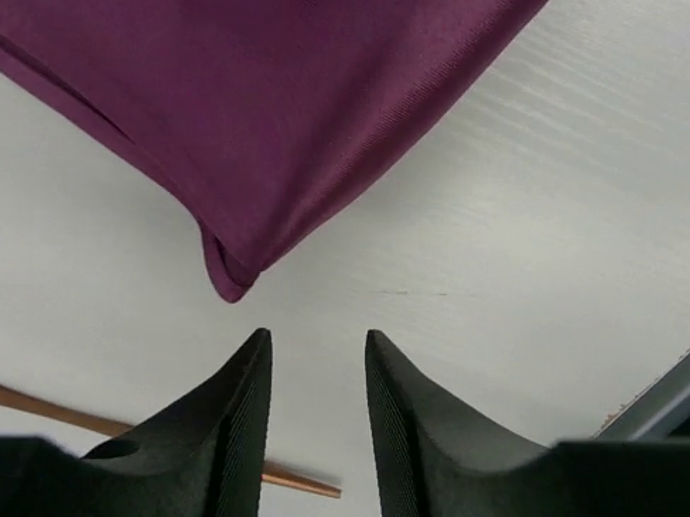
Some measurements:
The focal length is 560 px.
depth reading for the spot at pixel (202, 194) (cm): 17.8
depth reading for the spot at pixel (342, 440) (cm): 24.0
depth reading for the spot at pixel (2, 373) (cm): 24.7
depth reading for the spot at pixel (57, 281) (cm): 21.1
depth reading for the spot at pixel (636, 408) (cm): 20.9
depth reading for the spot at pixel (612, 180) (cm): 16.2
